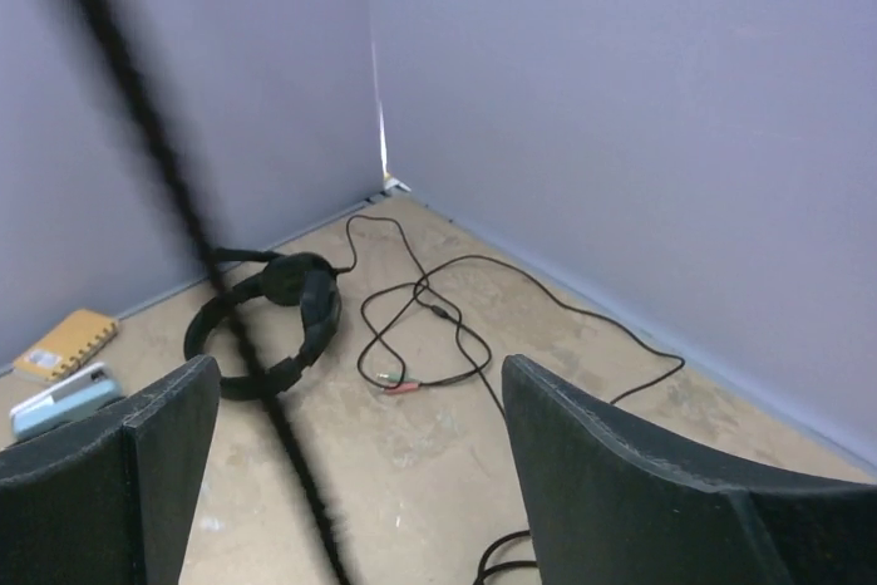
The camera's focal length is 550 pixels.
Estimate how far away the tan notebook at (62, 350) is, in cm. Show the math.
Actual span ≈ 10.8 cm
Edge pixels: (31, 377), (105, 315)
Span in the image = √((105 − 31)² + (377 − 315)²) = 97 px
Distance = focal length × actual span ÷ span in the image = 550 × 10.8 ÷ 97 = 61.2 cm
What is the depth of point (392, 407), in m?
0.538
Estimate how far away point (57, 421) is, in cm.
53.8
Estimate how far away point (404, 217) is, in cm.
79.4
